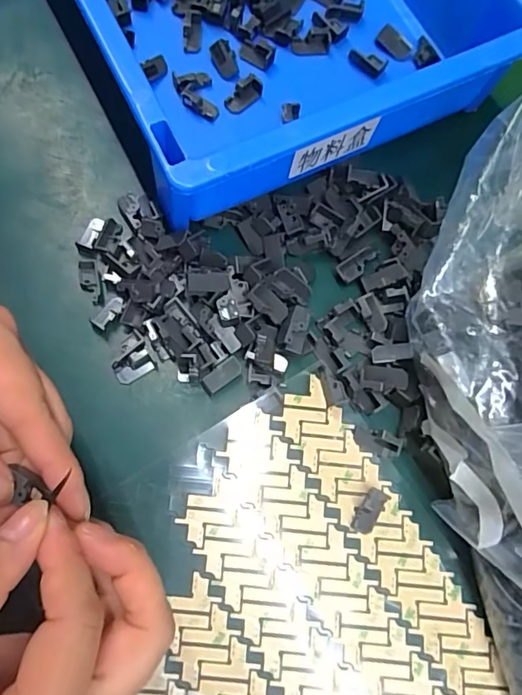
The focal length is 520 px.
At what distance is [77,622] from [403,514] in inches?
6.62

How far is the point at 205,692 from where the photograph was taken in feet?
0.751

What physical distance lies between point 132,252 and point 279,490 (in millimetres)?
148

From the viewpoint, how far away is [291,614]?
0.243 m

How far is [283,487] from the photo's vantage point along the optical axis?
25.7cm

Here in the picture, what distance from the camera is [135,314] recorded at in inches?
10.66

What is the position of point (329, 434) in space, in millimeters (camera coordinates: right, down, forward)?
(32, 45, 266)

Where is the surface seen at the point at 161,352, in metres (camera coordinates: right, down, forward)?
(-0.056, 0.004, 0.270)

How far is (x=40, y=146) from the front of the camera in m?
0.298

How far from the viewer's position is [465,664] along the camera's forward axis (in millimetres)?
249

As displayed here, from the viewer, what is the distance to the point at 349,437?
0.877 feet

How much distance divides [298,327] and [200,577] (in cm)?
13.0

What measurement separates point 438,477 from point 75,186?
0.253m

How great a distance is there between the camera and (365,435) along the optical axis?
0.269 meters

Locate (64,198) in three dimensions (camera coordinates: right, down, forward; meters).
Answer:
(-0.116, -0.085, 0.287)

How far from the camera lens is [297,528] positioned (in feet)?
0.834
